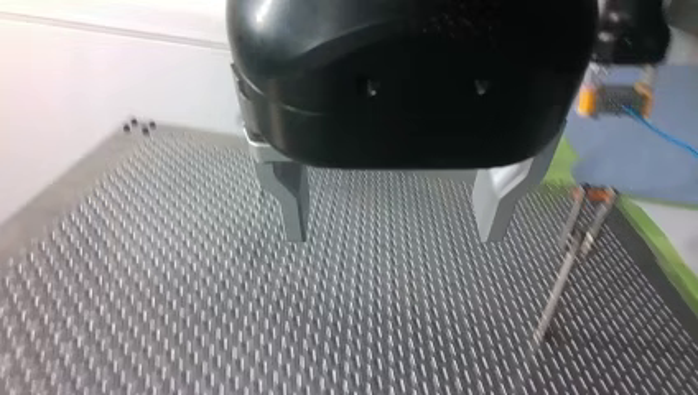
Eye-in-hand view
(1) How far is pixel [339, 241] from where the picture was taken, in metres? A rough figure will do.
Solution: 0.62
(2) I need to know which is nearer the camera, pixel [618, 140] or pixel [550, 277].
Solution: pixel [550, 277]
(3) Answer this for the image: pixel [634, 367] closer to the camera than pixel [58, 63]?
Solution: Yes.
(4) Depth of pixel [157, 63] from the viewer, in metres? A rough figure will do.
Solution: 1.25
